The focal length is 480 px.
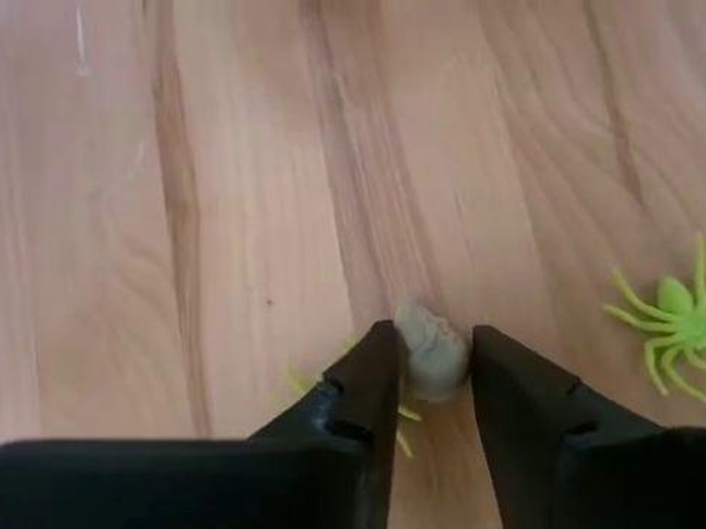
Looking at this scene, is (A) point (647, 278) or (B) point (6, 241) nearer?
(A) point (647, 278)

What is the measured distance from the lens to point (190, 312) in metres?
0.122

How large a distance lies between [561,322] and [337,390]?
0.184 feet

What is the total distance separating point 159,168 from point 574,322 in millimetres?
112

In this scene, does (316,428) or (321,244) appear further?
(321,244)

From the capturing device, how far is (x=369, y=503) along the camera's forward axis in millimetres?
65

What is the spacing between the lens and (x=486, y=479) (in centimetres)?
9.8

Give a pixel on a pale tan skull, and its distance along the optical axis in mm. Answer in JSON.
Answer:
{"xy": [428, 350], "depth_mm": 98}

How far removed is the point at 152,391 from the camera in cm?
12.2

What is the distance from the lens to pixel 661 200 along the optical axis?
0.099m

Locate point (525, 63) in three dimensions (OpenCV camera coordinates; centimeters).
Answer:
(4.1, -4.7, 10.9)

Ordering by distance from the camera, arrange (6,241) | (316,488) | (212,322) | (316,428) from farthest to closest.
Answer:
(6,241)
(212,322)
(316,428)
(316,488)

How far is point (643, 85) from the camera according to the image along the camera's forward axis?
10.3 centimetres

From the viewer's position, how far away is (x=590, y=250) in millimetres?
101

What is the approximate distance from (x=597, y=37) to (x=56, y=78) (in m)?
0.152

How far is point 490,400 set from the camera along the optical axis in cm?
8.6

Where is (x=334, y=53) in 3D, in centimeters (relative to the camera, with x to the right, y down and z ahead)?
(-0.5, -5.5, 12.5)
